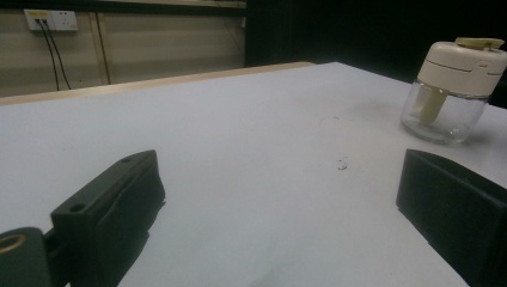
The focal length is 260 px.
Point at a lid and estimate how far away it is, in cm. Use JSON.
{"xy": [465, 62], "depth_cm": 28.6}
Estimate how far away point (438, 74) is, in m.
0.306
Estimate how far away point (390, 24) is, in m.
0.718
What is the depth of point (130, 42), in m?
1.365
